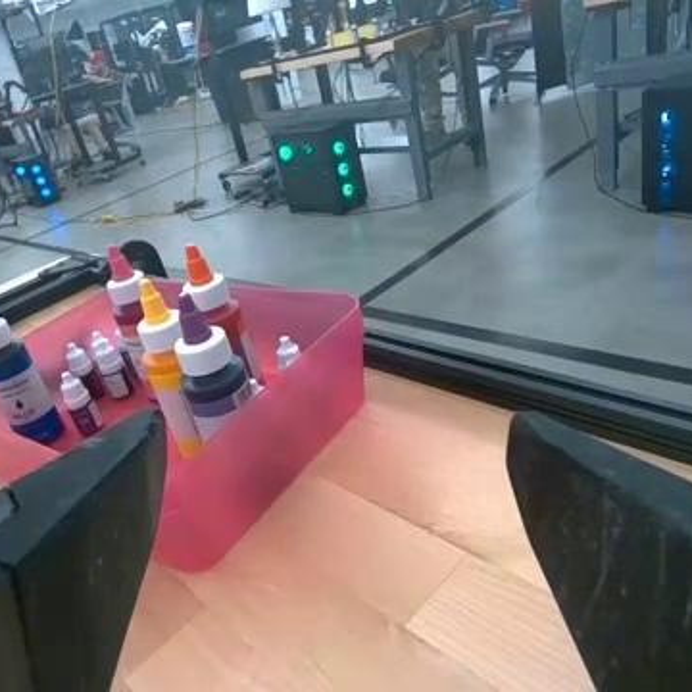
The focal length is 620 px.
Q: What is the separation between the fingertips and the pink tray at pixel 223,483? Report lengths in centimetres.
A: That's about 20.5 centimetres.
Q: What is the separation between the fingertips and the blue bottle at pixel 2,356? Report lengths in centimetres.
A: That's about 34.1 centimetres.
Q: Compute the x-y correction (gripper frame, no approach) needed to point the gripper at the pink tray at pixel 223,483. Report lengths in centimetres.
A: The sideways and vertical offset from the gripper's axis to the pink tray at pixel 223,483 is 4.2 centimetres to the left and 11.3 centimetres down.
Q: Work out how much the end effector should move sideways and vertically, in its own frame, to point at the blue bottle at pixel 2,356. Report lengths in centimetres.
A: Shift 19.1 centimetres to the left and 8.7 centimetres down.
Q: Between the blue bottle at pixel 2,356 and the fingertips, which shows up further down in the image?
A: The fingertips are further down in the image.
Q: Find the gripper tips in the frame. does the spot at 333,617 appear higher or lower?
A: The spot at 333,617 is lower in the frame.
